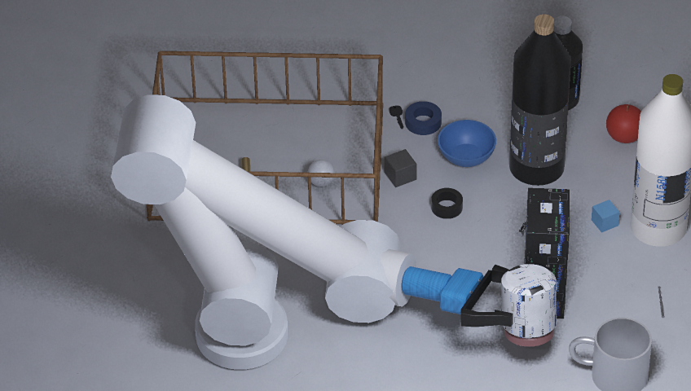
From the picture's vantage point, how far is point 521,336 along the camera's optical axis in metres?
3.981

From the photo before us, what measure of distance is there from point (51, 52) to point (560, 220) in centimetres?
100.9

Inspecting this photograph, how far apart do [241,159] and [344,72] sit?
26.6 centimetres

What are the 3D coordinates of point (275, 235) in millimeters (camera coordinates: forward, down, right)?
(3942, 57, -101)

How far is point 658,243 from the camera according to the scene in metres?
4.214

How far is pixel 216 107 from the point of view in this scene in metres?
4.449

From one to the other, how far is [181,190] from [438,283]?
17.83 inches

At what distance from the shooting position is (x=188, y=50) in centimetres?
454.4

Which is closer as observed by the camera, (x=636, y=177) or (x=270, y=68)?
(x=636, y=177)

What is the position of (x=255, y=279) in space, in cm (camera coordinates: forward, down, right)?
(399.0, 12.3, -13.2)

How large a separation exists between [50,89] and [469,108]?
0.689 metres

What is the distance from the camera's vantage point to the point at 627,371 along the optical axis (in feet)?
13.020

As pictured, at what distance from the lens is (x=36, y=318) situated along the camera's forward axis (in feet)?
13.555

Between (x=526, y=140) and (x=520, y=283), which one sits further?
(x=526, y=140)

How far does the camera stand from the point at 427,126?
14.381ft

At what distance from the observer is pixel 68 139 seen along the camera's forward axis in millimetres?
4401
